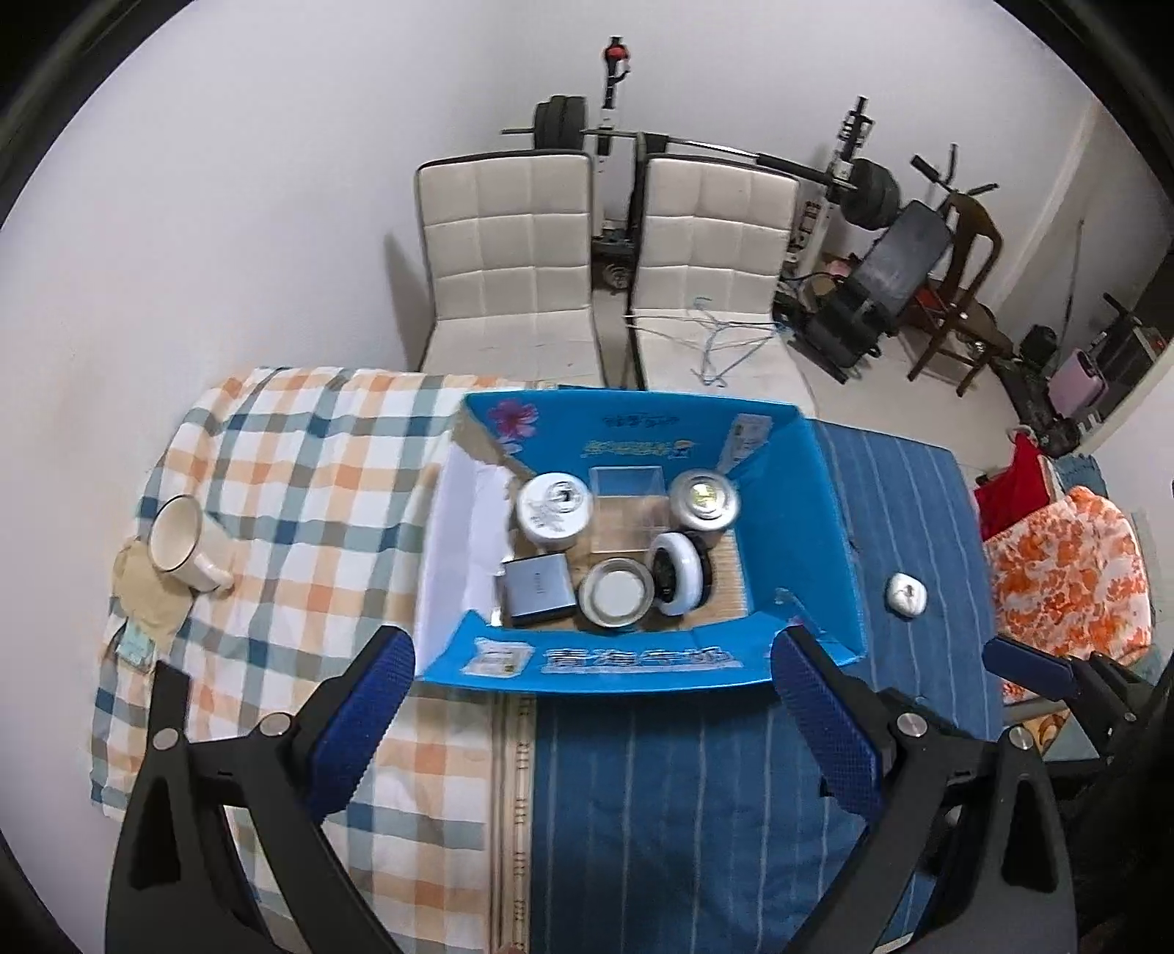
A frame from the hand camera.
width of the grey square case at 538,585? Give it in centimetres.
Around 6 centimetres.

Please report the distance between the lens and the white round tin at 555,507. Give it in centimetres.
Around 41 centimetres.

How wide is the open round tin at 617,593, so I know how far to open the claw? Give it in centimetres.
Around 7 centimetres.

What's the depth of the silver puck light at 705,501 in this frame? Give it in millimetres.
Around 407 millimetres.

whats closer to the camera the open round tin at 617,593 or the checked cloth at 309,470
The open round tin.

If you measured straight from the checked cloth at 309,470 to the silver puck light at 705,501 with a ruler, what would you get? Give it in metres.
Around 0.45 metres.

